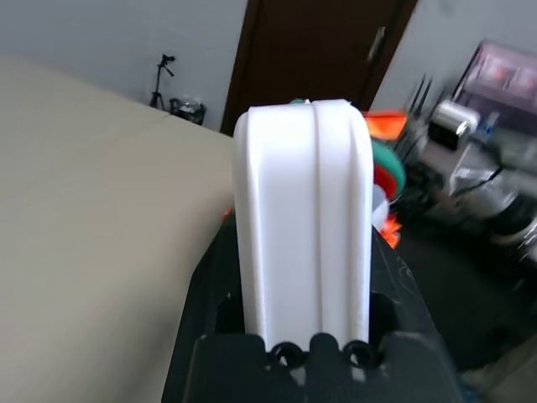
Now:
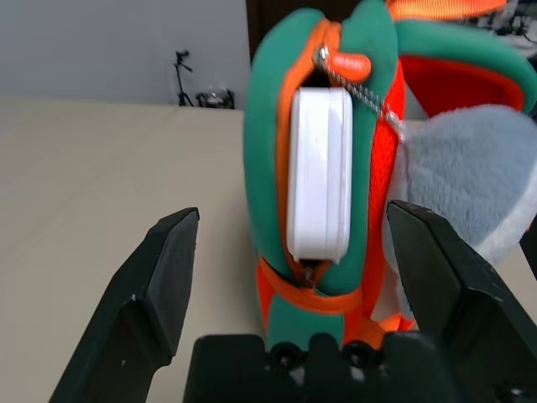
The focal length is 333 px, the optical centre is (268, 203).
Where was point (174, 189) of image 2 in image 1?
[162, 178]
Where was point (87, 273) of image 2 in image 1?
[91, 222]
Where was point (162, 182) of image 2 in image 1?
[153, 171]
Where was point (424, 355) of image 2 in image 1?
on the gripper
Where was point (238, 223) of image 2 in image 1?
[209, 217]
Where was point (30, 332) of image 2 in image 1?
[47, 251]
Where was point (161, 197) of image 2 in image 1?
[151, 182]
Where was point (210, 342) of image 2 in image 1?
on the gripper
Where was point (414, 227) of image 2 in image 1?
on the gripper
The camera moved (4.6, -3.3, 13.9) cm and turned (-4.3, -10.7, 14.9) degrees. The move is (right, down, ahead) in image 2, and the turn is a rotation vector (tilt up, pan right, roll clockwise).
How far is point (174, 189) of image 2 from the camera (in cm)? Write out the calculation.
Same point in image 1: (162, 178)
Lens distortion: small
With the camera's turn undone = (162, 178) rotated by (4.3, 10.7, -14.9) degrees = (220, 174)
Shift in x = 220 - 174 = 46 px
Pixels from centre = 220 - 268 = -48 px
Depth = (focal length × move right - pixels from centre × move ahead) / shift = (333 × 4.6 - (-48) × 13.9) / 46 = (1531.8 - (-667.2)) / 46 = 2199 / 46 = 47.8 cm
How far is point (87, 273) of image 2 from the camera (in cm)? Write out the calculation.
Same point in image 1: (91, 222)
Lens distortion: small
With the camera's turn undone = (91, 222) rotated by (4.3, 10.7, -14.9) degrees = (171, 230)
Shift in x = 171 - 87 = 84 px
Pixels from centre = 171 - 268 = -97 px
Depth = (focal length × move right - pixels from centre × move ahead) / shift = (333 × 4.6 - (-97) × 13.9) / 84 = (1531.8 - (-1348.3)) / 84 = 2880.1 / 84 = 34.3 cm
